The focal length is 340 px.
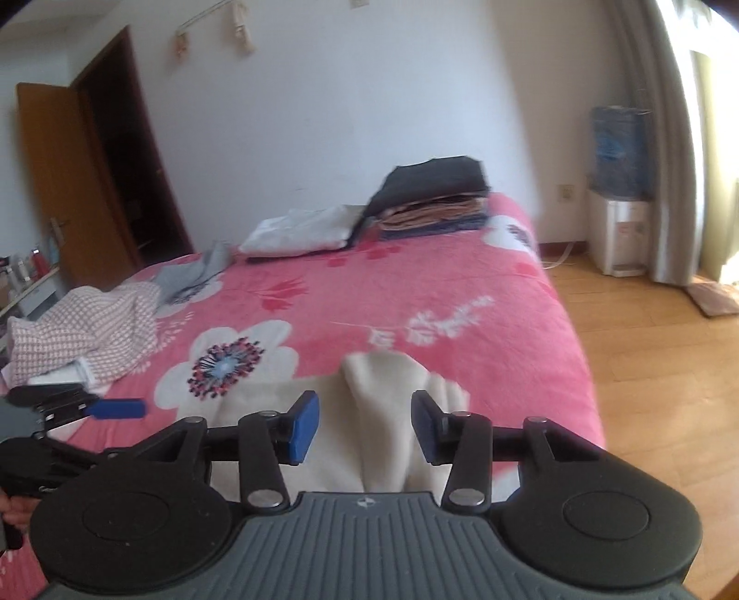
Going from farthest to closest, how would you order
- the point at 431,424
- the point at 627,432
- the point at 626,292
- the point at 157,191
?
the point at 157,191
the point at 626,292
the point at 627,432
the point at 431,424

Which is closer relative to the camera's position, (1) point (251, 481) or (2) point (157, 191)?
(1) point (251, 481)

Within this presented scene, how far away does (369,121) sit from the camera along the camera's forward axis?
1414 millimetres

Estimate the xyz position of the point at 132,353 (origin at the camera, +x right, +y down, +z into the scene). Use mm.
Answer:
(-443, 68, 543)

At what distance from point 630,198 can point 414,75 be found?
1078 millimetres

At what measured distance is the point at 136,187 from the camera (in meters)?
2.011

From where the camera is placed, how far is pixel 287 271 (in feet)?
2.426

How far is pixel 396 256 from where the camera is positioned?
661 millimetres

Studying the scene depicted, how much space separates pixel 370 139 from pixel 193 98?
1.057m

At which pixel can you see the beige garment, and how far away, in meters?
(393, 416), 0.254 meters

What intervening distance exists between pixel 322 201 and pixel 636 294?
1554mm

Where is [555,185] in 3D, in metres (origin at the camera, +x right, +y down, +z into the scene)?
(0.891, -0.622, 1.366)

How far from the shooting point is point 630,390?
77.4cm

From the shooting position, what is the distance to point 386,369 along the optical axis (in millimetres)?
286

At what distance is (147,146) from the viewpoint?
1686mm

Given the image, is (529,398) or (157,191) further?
(157,191)

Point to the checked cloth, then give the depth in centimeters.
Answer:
[88, 333], 47.9 centimeters

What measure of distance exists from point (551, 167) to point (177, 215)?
2.168 metres

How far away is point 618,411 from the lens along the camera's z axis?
738mm
